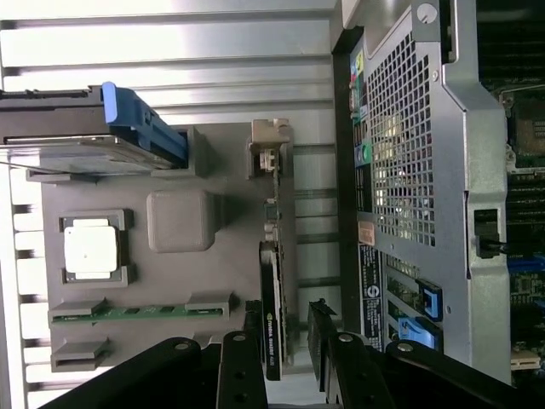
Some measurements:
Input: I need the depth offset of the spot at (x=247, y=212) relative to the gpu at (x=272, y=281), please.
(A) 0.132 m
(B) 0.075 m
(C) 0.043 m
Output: (B)
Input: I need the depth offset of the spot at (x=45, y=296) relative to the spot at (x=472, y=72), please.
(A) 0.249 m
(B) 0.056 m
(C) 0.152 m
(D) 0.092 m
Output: (C)
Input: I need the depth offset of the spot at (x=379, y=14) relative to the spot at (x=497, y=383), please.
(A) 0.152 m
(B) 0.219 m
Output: (A)
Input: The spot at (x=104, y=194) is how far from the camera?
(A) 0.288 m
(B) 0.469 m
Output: (A)
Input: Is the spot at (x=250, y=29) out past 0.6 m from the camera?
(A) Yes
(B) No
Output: (B)
